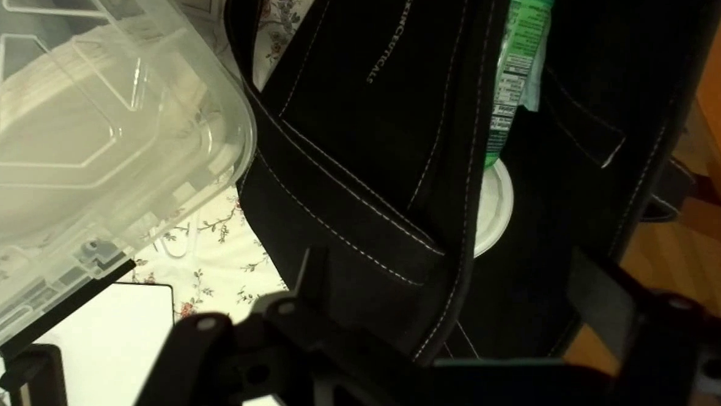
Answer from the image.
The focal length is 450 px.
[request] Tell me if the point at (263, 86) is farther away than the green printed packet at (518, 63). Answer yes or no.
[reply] Yes
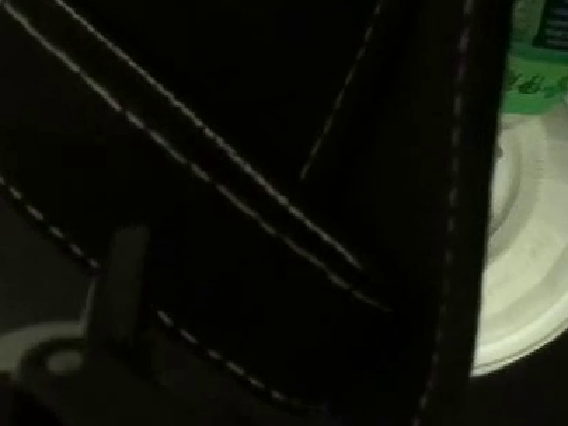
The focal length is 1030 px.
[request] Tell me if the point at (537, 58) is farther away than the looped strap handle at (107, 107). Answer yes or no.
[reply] Yes
